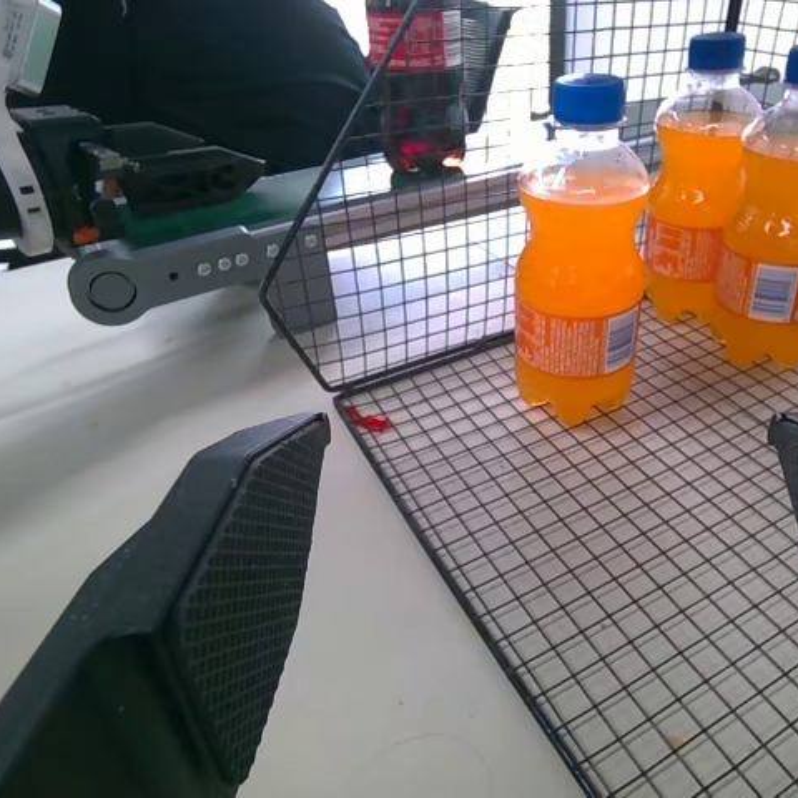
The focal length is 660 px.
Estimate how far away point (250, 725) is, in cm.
7.0
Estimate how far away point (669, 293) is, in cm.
40.2
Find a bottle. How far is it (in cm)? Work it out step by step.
Position in the image: (584, 192)
Edge pixels: (576, 423), (587, 76)
Size in pixels = √((587 - 576)² + (423 - 76)²) = 347 px
True size ≈ 16.0 cm
Distance = focal length · true size / size in pixels = 660 · 16.0 / 347 = 30.4 cm
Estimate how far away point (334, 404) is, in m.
0.361
